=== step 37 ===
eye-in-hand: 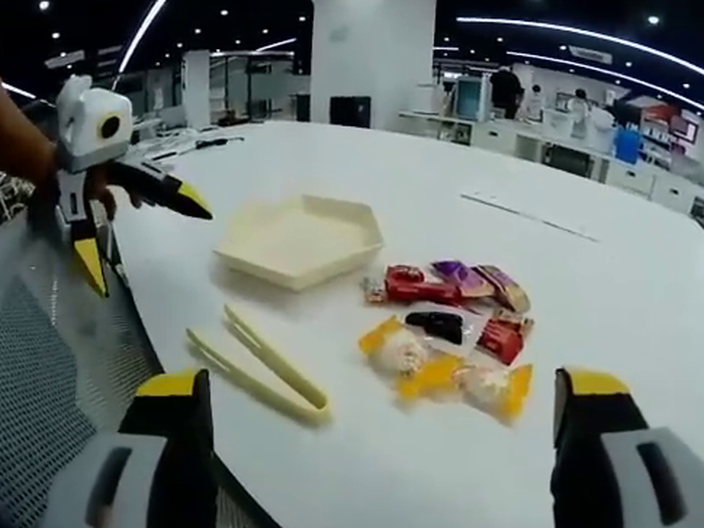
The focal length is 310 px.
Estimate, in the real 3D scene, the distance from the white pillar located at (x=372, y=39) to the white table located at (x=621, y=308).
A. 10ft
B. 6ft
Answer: A
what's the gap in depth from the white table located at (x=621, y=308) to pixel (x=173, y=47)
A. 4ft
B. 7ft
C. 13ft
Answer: C
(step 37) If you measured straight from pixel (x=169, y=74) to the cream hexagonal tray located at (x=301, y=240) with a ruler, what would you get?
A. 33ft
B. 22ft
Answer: B
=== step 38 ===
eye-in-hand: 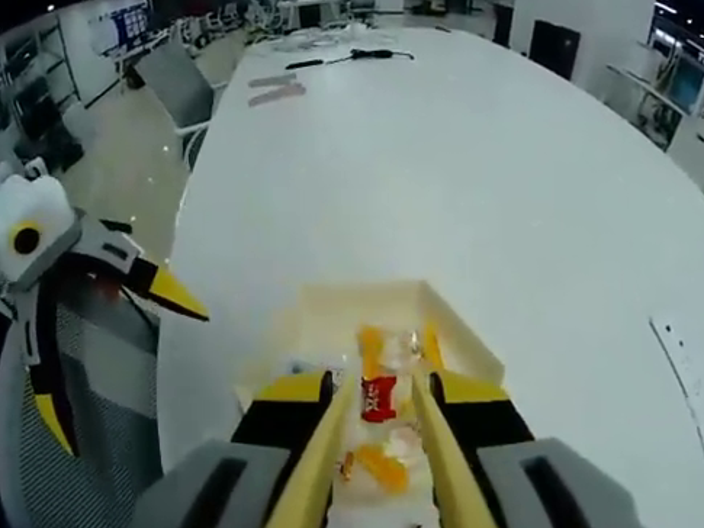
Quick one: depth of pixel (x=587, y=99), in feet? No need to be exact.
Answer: 2ft
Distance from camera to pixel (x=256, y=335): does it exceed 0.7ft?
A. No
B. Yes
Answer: B
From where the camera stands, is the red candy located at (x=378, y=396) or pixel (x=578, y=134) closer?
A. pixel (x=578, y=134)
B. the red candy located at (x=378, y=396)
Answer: B
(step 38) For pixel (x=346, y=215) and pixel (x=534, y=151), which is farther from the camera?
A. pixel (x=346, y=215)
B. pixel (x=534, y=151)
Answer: B
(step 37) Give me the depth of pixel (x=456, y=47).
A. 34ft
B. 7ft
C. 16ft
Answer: C
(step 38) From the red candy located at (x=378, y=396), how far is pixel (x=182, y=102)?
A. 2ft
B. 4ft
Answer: B
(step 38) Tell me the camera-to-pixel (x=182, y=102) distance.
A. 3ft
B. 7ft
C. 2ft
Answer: A
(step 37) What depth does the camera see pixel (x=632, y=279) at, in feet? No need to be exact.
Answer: 1ft
